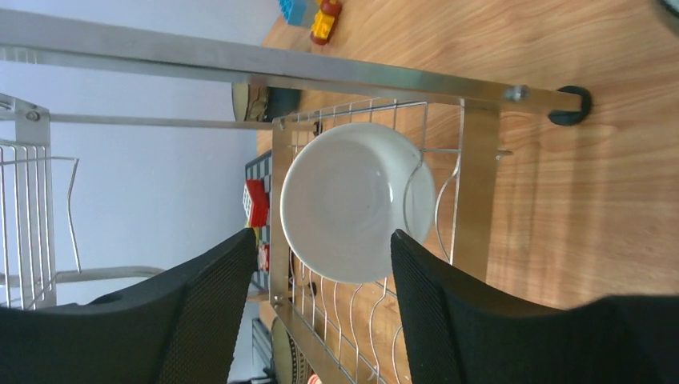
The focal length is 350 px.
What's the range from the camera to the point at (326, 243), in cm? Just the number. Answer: 25.9
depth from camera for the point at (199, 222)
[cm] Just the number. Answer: 89.8
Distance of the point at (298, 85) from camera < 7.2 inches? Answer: Yes.
